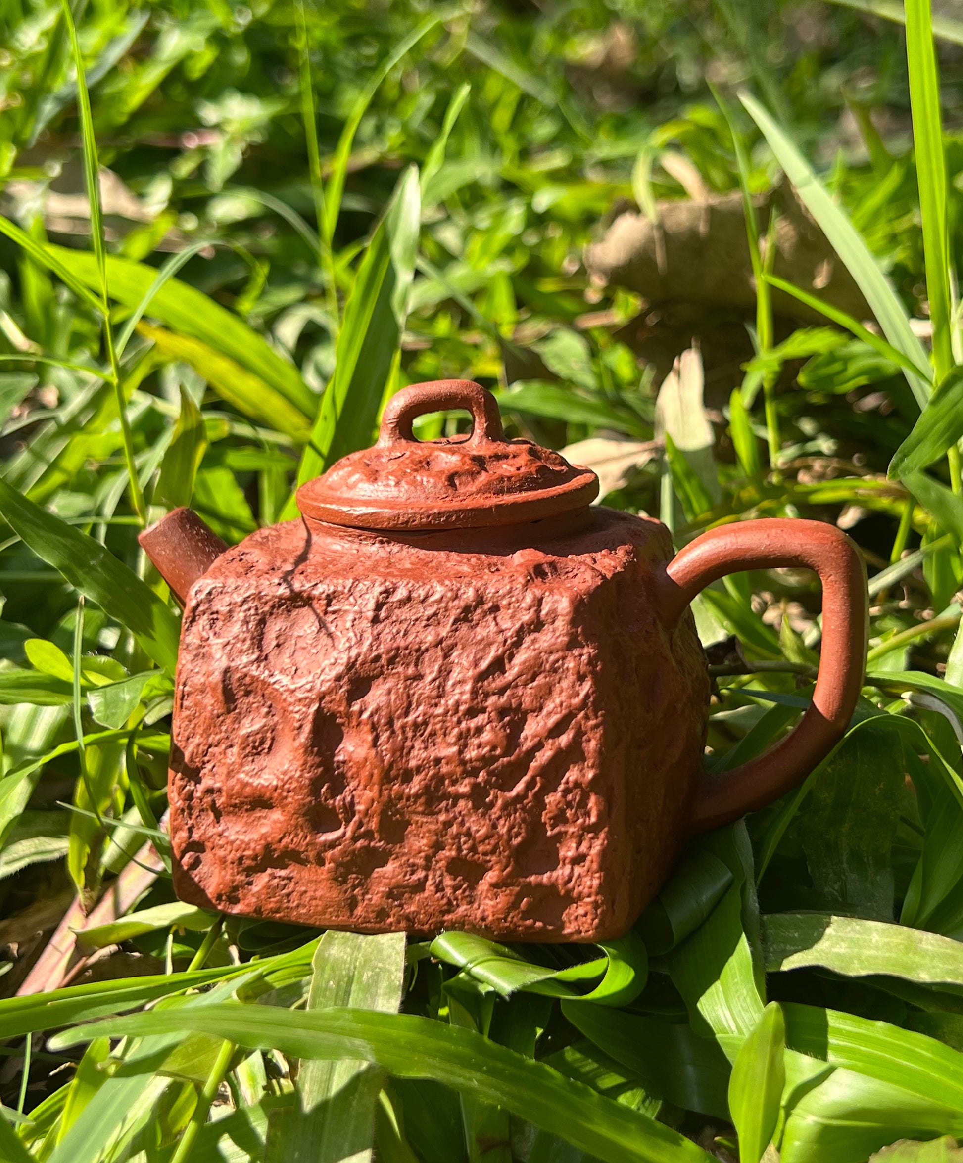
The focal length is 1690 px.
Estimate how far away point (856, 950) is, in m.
0.274
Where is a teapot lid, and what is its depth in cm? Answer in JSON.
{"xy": [446, 472], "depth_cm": 28.4}
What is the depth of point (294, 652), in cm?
28.3
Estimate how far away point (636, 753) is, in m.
0.279
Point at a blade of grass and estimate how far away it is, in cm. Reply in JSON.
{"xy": [365, 337], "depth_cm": 38.8}
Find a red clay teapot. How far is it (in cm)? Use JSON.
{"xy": [466, 688], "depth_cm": 27.4}
